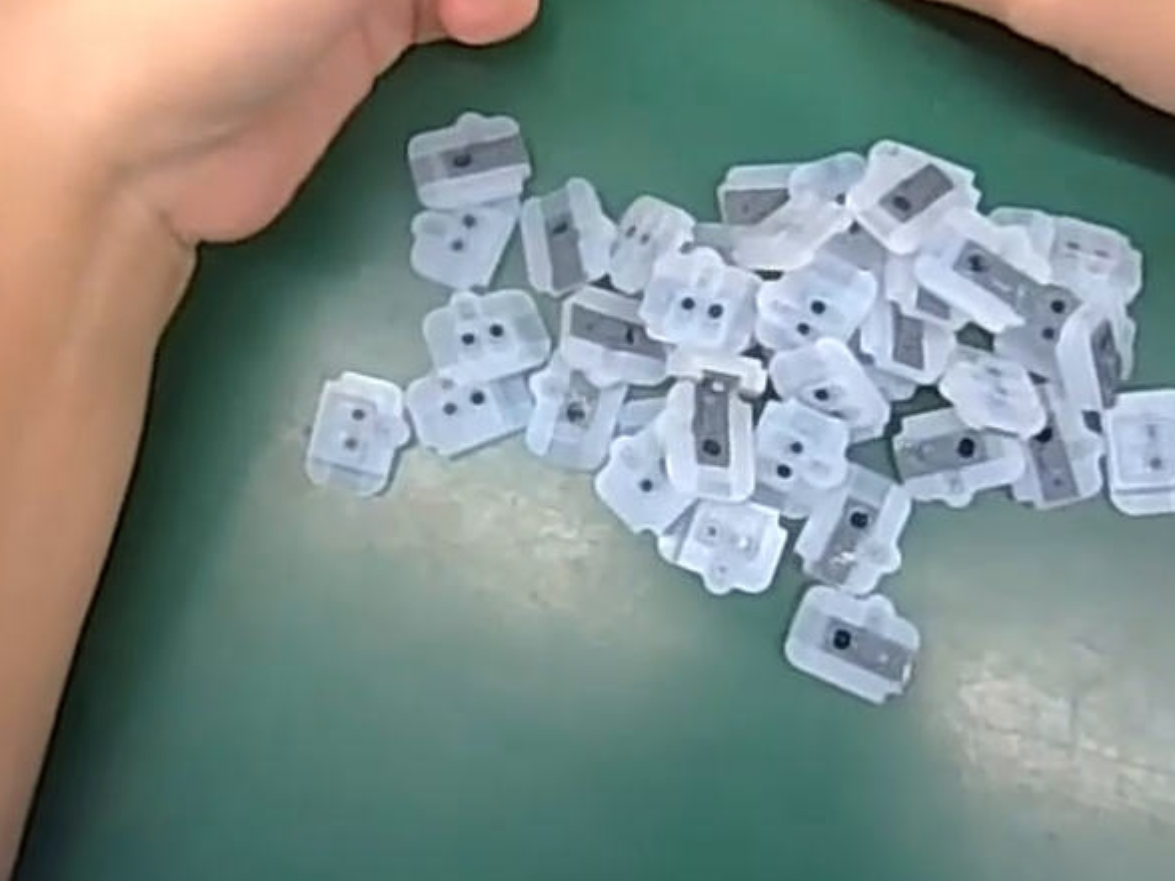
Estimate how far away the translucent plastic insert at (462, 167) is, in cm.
25.8
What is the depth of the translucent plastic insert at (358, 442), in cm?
25.6
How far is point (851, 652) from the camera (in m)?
0.24
